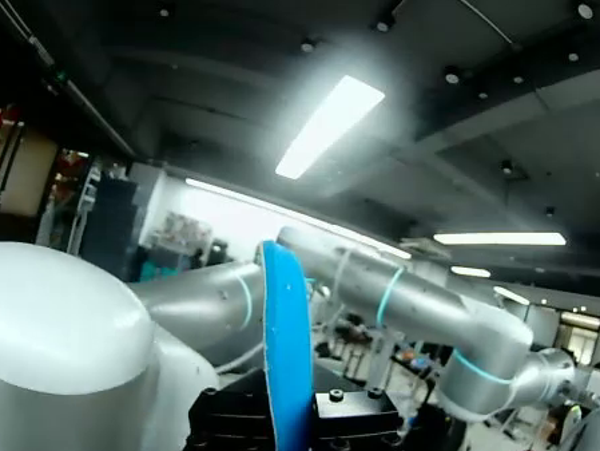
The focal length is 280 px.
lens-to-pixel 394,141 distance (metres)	2.79
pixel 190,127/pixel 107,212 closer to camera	pixel 107,212
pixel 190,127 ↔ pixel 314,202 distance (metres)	2.42
